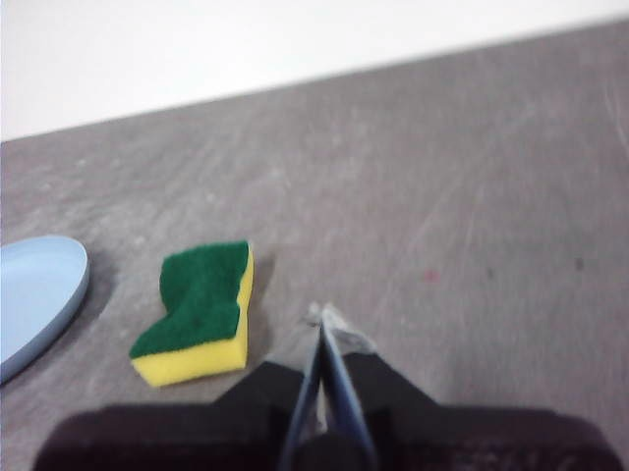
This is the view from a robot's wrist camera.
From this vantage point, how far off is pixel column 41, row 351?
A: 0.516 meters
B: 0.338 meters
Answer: B
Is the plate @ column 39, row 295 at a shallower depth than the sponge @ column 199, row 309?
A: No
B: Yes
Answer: A
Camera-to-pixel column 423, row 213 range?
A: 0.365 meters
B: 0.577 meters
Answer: A
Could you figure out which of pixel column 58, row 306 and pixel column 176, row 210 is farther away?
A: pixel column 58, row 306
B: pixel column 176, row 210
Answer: B
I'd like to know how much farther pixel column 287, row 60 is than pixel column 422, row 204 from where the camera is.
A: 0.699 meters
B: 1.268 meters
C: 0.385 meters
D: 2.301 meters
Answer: C
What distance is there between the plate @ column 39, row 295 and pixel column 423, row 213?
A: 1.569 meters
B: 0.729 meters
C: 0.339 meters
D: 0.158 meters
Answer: C
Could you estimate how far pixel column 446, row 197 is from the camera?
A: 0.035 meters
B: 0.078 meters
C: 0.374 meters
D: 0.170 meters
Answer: C
